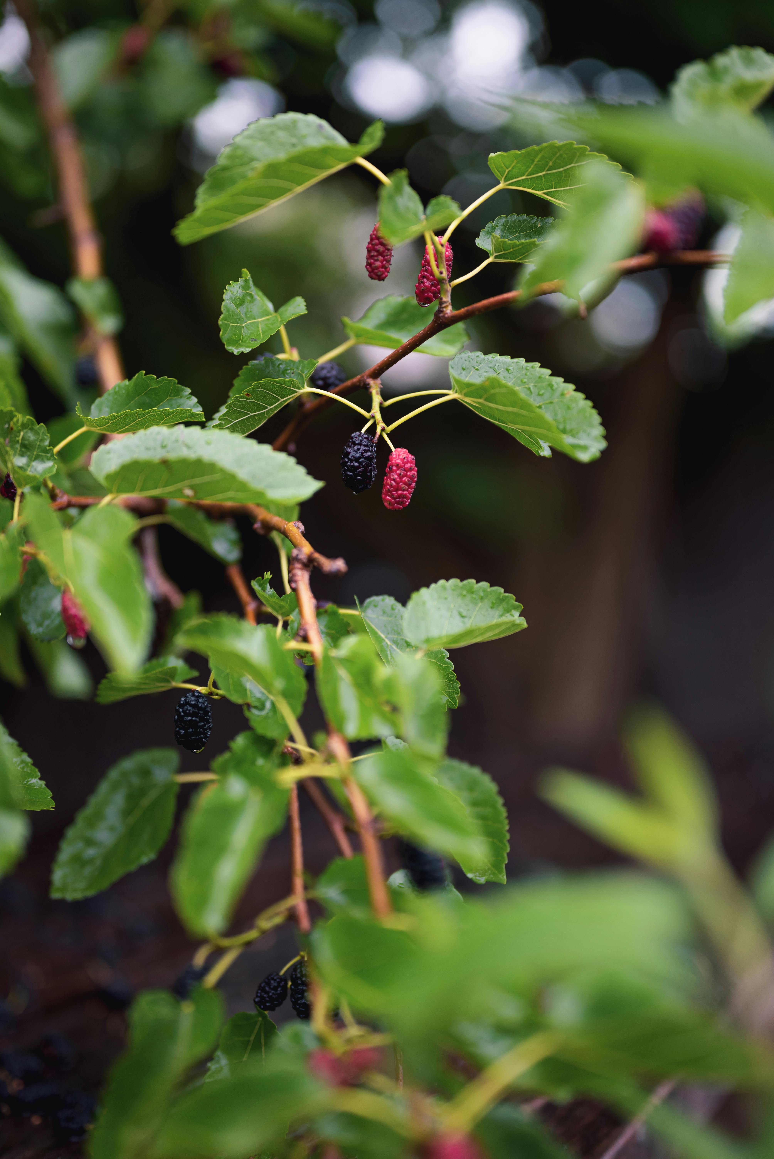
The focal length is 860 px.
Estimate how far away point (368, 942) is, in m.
0.176
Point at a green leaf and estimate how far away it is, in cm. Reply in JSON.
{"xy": [201, 468], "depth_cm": 22.6}
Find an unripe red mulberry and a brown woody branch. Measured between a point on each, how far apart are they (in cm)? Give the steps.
Unripe red mulberry: at (429, 278), depth ≈ 29.1 cm
Brown woody branch: at (470, 312), depth ≈ 26.6 cm
Gap in the image plane ≈ 2.3 cm
Depth gap = 29.1 - 26.6 = 2.5 cm
Total distance = √(gap in the image plane² + depth gap²) = √(2.3² + 2.5²) = 3.4 cm
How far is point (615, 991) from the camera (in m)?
0.167
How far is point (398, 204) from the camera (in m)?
0.235
